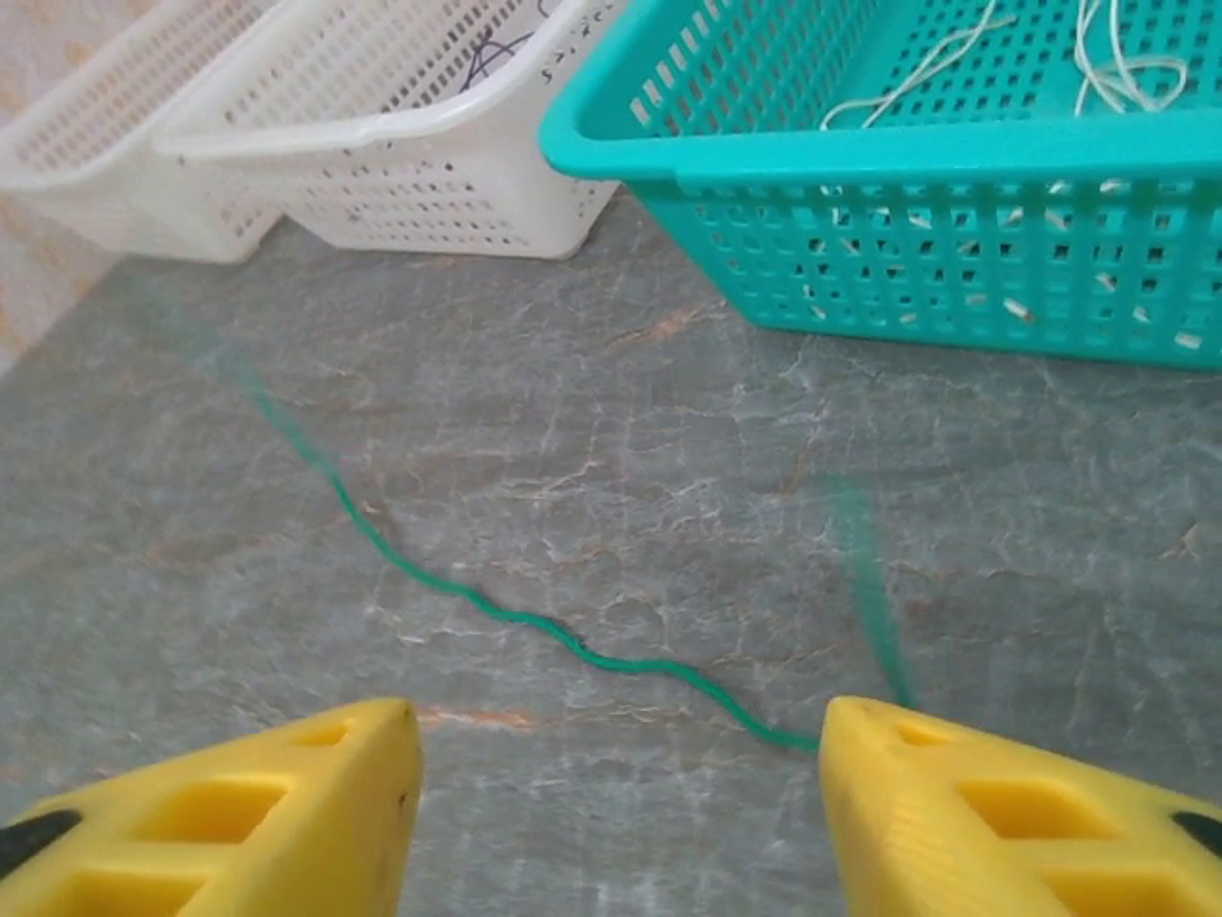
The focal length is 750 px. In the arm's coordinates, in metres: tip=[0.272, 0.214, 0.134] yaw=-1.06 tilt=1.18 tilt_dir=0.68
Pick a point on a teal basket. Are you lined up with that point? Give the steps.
Teal basket: pixel (995, 220)
Going straight down, the gripper lands at: (811, 889)
Error right in the image ≈ 0.081 m
Error up in the image ≈ 0.124 m
Image right, in the arm's axes = (cos(yaw), sin(yaw)) = (cos(-1.06), sin(-1.06)) = (0.489, -0.872)
Image up, in the arm's axes = (-sin(yaw), cos(yaw)) = (0.872, 0.489)
Move = error right × image right + error up × image up = 0.081 × (0.489, -0.872) + 0.124 × (0.872, 0.489) = (0.148, -0.010) m
Goal = tip + move = (0.272, 0.214) + (0.148, -0.010) = (0.420, 0.204) m
Length of the move = √(0.148² + (-0.010)²) = 0.148 m
Lined up (within 0.02 m)? 0.148 ≥ 0.02, so no
